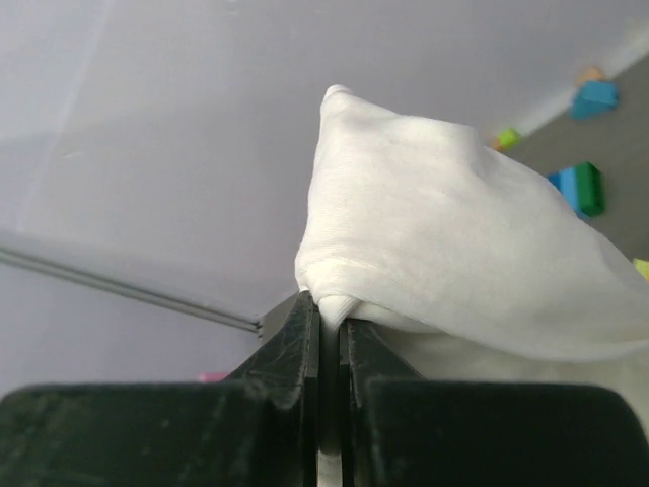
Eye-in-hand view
Is the shirt at pixel (436,233) at less than 4 inches from the camera? Answer yes or no.
no
Looking at this photo, would you say the spot at (246,197) is nearer to the camera than the spot at (316,355)? Answer yes or no.
no
i need the depth for the spot at (33,108)
Report lengths in inches.
27.3
What's the camera's distance to the spot at (623,176) (inches)?
21.1
How much distance separates the camera from the spot at (449,84) (inches)?
25.8
From this vantage point, how far off is the spot at (402,82) (inches)?
25.7
